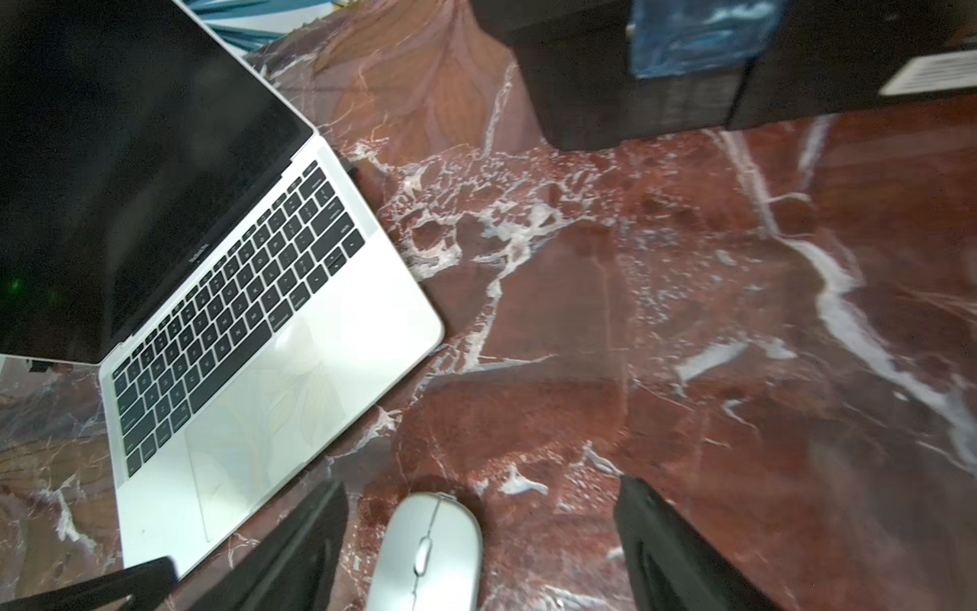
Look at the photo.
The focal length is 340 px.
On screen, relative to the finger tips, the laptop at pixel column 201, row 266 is higher.
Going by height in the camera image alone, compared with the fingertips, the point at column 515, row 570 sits lower.
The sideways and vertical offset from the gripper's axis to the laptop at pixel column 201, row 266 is 256 millimeters to the left and 25 millimeters down.
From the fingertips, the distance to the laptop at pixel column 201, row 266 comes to 342 millimeters.
